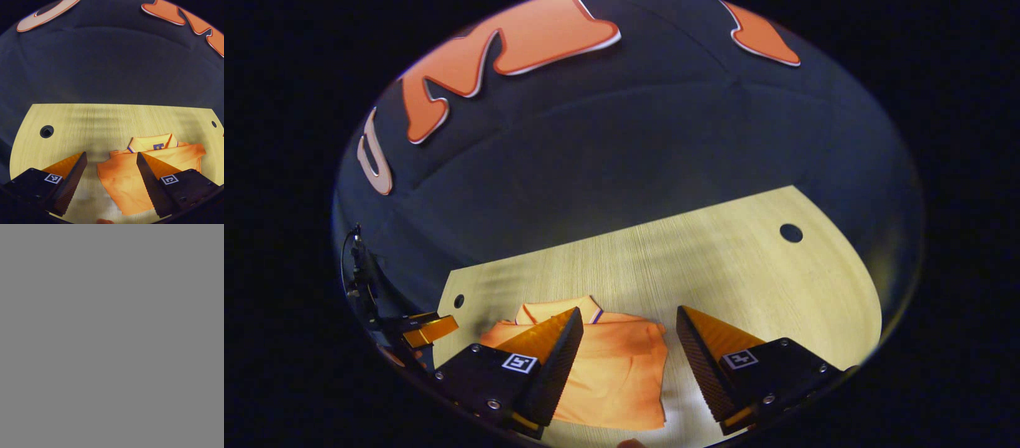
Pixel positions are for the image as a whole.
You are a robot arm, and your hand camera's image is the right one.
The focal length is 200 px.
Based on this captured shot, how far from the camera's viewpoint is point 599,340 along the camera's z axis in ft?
0.798

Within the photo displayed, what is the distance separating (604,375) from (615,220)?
12.22 inches

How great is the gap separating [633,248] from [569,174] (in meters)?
0.189

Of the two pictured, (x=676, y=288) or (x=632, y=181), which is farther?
(x=632, y=181)

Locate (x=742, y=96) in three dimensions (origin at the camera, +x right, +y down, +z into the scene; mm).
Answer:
(186, -233, 202)

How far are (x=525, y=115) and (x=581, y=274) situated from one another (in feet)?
1.032

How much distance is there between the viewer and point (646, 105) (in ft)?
0.724

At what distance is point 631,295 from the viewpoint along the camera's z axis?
299mm

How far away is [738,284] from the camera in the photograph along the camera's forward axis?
254 millimetres

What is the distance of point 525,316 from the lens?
291 millimetres

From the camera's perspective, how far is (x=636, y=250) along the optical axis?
367mm

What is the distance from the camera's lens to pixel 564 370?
0.085 meters

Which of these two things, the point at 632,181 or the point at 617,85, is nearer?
the point at 617,85

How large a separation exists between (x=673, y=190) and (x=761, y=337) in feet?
1.024

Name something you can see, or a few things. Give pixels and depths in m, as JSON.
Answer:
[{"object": "shirt", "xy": [621, 379], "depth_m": 0.187}, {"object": "counter", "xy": [721, 274], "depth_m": 0.279}]

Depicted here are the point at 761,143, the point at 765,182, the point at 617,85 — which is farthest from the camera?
the point at 765,182

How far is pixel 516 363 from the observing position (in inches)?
2.39

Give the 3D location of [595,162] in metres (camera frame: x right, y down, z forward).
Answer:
(-0.041, -0.116, 0.287)
